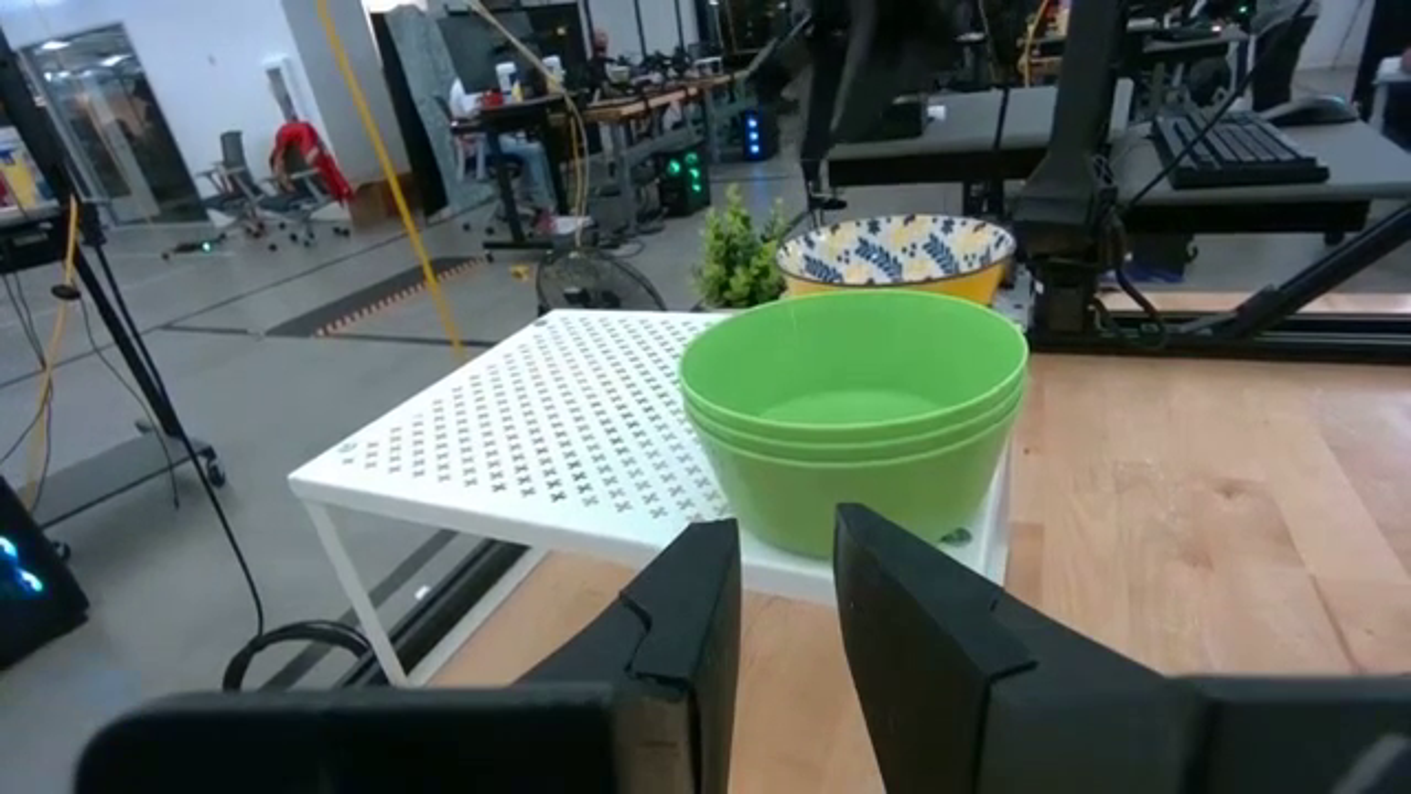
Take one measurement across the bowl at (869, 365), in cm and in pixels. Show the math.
Physical size ≈ 12.0 cm
Opposite edges: (682, 367), (1024, 367)
Size in pixels = 1024 - 682 = 342 px
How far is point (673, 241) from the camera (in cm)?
427.6
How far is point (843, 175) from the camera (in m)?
1.153
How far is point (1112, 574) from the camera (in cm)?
43.6
